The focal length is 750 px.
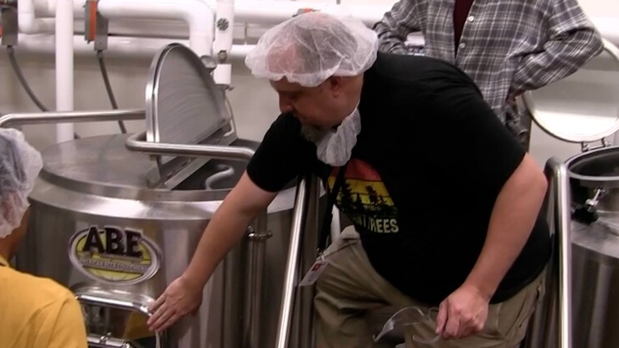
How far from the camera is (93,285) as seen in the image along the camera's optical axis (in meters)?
1.52

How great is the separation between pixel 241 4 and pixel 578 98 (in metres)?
1.06

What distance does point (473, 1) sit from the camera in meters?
1.71

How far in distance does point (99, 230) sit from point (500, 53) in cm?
95

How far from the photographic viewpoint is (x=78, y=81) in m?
2.72

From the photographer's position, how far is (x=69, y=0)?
94.2 inches

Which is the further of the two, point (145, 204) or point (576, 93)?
point (576, 93)

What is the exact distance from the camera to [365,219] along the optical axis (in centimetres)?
138

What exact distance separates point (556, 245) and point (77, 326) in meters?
0.88

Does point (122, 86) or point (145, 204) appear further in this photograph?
point (122, 86)

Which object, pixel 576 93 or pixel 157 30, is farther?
pixel 157 30

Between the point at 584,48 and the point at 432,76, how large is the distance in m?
0.58

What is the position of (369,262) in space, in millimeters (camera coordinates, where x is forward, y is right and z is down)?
(1494, 118, 174)

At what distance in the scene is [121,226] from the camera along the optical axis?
1.49m

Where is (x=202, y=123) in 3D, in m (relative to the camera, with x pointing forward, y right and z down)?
(1.90, -0.27, -0.13)

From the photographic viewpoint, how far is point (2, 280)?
3.32 feet

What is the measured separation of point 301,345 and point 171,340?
0.27m

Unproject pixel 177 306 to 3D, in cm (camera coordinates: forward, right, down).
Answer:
(146, -26, 26)

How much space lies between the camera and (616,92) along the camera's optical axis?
209 centimetres

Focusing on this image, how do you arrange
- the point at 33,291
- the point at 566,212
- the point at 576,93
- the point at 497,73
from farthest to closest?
the point at 576,93
the point at 497,73
the point at 566,212
the point at 33,291

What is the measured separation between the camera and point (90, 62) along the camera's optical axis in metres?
2.70

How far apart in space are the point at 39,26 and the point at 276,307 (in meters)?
1.52

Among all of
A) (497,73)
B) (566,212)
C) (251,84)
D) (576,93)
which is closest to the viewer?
(566,212)
